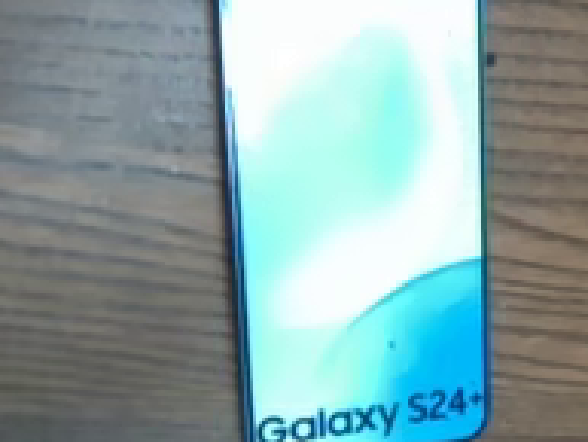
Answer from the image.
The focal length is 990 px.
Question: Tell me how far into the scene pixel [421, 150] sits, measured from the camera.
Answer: That's 28.3 cm.

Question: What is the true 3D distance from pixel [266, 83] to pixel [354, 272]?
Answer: It comes to 5.7 cm.

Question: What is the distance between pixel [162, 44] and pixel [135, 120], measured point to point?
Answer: Approximately 2.1 cm.

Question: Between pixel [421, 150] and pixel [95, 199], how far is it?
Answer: They're about 8.9 cm apart.

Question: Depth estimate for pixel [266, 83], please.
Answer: I'd say 27.0 cm.

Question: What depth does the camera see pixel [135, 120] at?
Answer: It's about 27.0 cm away.

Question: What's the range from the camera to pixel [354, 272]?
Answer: Around 28.1 cm.

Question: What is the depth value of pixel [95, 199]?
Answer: Around 26.9 cm.

